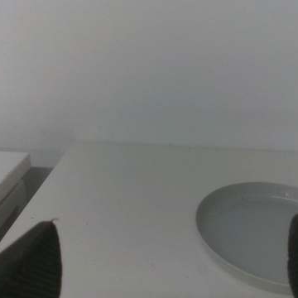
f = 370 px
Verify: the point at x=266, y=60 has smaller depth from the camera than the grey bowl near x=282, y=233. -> nope
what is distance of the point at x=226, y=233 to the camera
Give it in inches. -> about 17.0 in
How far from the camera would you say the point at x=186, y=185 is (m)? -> about 0.533 m
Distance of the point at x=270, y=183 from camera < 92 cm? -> yep
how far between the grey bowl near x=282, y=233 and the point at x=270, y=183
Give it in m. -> about 0.087 m
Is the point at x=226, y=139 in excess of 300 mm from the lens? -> yep
